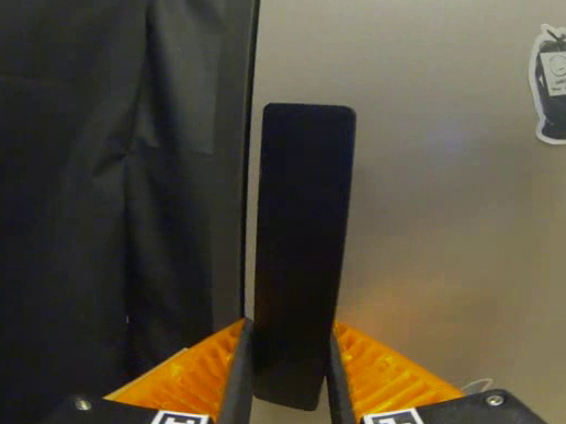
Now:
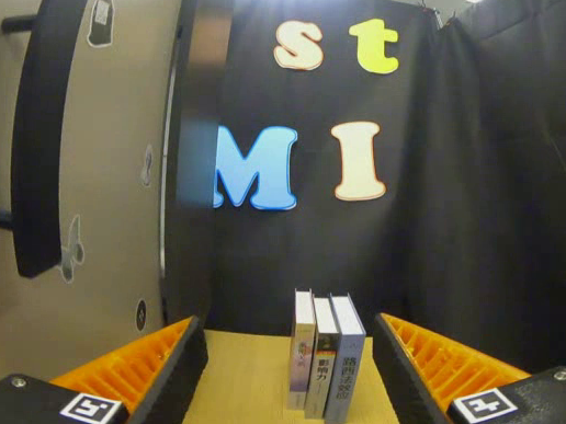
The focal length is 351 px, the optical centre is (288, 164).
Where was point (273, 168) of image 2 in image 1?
hidden
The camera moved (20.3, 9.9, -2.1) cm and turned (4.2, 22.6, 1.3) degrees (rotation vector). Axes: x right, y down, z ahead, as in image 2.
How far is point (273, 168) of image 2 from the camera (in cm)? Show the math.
In image 1: hidden, so can't triangulate
Estimated depth ≈ 106.0 cm
